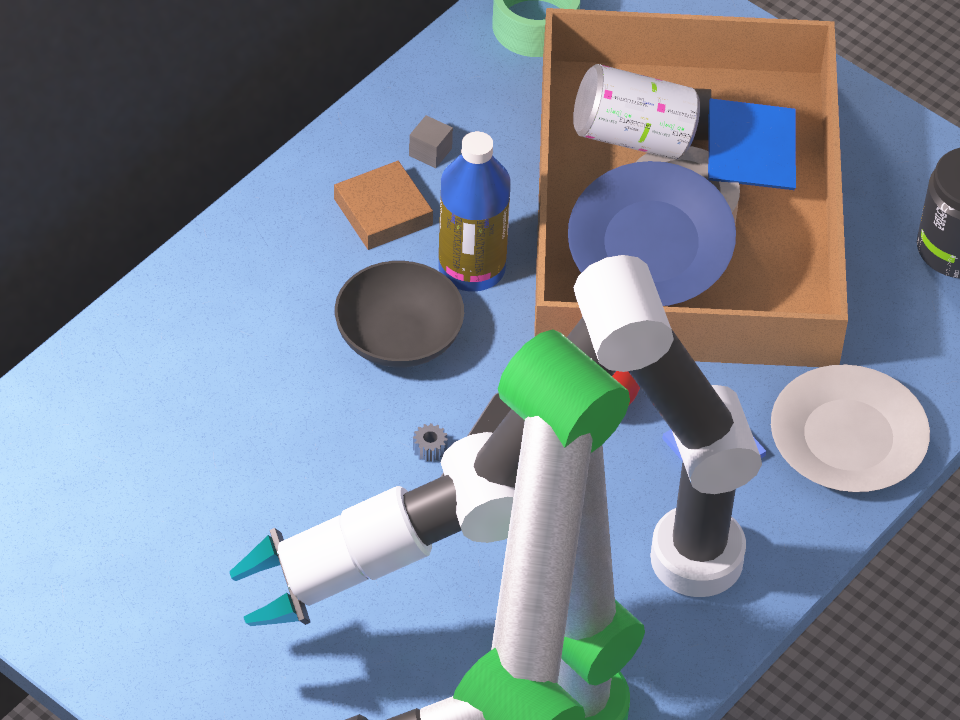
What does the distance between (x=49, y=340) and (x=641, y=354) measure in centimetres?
73.2

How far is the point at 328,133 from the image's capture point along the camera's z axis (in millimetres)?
3356

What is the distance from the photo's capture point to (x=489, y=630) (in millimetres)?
2982

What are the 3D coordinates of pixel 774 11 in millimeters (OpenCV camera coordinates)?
(406, -481, 4476)

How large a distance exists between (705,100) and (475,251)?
319 millimetres

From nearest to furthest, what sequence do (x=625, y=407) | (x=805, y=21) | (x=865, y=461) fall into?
(x=625, y=407) < (x=865, y=461) < (x=805, y=21)

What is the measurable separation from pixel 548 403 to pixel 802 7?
2119 millimetres

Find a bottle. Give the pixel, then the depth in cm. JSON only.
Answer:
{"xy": [474, 216], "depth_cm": 314.1}

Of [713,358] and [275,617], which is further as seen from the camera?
[713,358]

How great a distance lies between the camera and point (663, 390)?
2767 millimetres

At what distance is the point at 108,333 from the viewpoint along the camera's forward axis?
3.18 meters

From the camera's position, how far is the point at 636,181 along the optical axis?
127.32 inches

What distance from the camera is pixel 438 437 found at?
309.3 centimetres

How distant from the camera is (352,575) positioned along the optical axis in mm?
2852

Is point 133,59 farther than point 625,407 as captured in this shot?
Yes

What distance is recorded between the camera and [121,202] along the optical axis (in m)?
3.31

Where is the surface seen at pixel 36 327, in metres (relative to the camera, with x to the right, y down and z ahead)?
(-0.453, -0.033, 3.316)

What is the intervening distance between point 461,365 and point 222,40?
0.43 meters

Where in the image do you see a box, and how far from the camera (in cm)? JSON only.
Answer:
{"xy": [383, 205], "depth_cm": 326.6}
